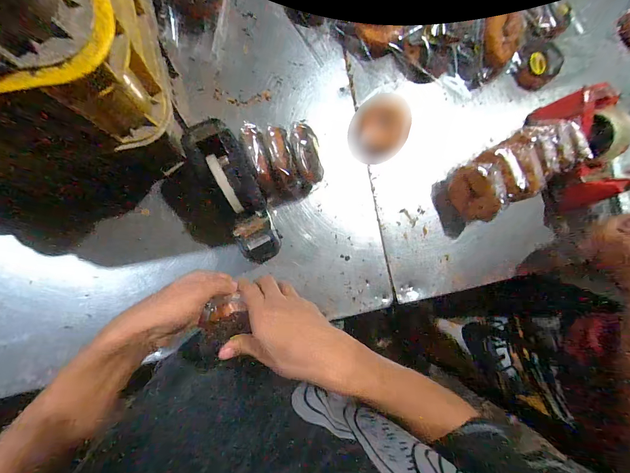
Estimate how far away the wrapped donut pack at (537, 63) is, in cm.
57.0
